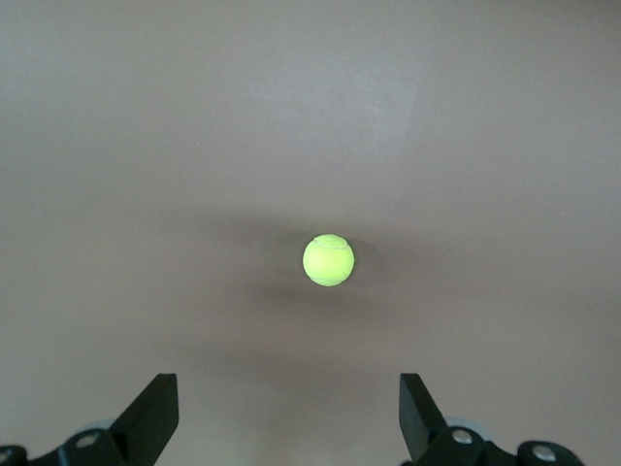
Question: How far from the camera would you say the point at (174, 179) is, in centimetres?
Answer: Close to 50.5 cm.

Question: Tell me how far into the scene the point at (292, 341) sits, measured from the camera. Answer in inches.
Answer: Somewhere near 21.5 in.

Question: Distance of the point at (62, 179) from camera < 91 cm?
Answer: Yes.

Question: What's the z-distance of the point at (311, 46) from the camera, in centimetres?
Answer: The depth is 46.0 cm.

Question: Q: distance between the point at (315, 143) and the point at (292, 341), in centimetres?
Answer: About 28.1 cm apart.

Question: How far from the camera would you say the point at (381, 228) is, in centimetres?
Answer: It's roughly 50.4 cm from the lens.

